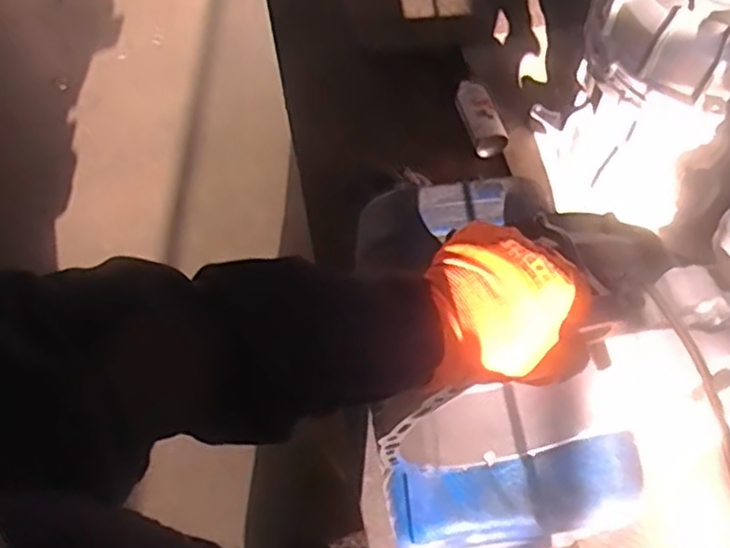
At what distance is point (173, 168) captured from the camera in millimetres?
1884

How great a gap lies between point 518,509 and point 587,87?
692mm

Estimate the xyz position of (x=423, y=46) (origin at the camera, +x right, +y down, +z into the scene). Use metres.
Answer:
(0.119, -0.464, 1.398)

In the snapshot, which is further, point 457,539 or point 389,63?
point 389,63

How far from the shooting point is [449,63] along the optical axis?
1383mm

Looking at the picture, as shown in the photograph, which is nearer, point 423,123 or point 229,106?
point 423,123

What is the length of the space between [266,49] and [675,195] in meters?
1.22

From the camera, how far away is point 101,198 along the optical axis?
5.958 feet

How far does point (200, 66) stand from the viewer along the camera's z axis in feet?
6.40

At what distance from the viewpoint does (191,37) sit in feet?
6.53

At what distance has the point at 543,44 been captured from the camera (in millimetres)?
1359

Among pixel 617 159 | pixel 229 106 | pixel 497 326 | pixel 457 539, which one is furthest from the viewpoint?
pixel 229 106

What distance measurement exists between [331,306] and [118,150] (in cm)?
164.7

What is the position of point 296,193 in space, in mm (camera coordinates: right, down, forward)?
(-154, -182, 1547)

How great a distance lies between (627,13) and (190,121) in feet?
4.21

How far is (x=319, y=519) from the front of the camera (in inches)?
51.43

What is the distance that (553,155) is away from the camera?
125.1 centimetres

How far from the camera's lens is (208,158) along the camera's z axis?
1.90 meters

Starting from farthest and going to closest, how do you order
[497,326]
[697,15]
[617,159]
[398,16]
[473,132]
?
[398,16], [473,132], [617,159], [697,15], [497,326]

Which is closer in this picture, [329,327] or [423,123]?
[329,327]

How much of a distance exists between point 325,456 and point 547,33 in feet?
3.07

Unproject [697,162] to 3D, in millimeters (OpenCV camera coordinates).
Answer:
(505, -170, 1039)

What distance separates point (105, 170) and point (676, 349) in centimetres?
149.7
